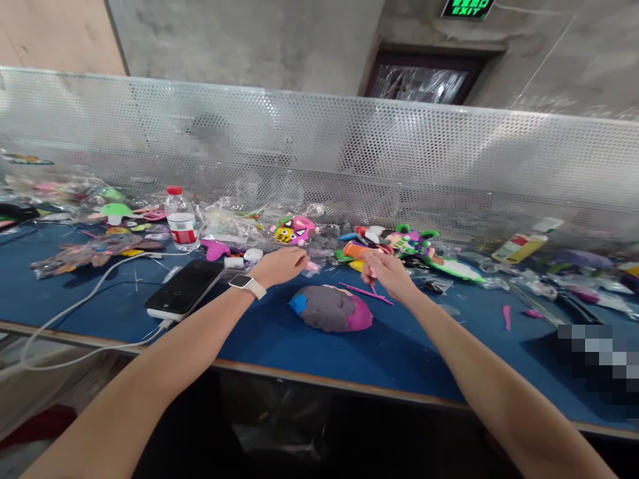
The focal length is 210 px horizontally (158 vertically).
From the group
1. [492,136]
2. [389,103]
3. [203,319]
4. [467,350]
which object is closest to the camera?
[203,319]

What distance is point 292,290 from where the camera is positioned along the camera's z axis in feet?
1.557

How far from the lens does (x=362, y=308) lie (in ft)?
1.373

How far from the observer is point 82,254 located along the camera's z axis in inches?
16.69

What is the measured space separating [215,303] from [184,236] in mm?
297

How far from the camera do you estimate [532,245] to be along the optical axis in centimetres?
80.0

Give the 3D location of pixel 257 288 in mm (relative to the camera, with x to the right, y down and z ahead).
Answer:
(-113, 119, 370)

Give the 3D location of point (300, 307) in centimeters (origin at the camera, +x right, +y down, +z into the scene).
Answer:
(-3.8, 17.2, 39.9)

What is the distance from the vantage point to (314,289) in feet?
1.372

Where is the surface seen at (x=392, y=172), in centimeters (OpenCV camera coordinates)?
(22.0, -27.6, 70.1)

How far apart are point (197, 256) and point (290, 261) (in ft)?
0.935

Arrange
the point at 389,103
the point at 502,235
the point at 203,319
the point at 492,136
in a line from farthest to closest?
the point at 502,235 → the point at 492,136 → the point at 389,103 → the point at 203,319

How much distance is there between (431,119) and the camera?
1.983ft

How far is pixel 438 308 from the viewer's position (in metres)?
0.397

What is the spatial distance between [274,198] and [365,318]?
609 mm

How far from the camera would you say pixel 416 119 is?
60.6 centimetres

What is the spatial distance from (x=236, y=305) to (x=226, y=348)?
0.086m

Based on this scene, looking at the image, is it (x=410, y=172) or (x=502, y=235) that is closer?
(x=410, y=172)

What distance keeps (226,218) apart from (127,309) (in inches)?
14.55

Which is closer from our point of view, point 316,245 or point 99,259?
point 99,259

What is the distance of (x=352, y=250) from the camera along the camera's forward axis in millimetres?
597

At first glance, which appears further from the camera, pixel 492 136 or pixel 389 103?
pixel 492 136

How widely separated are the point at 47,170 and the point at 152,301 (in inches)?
34.65
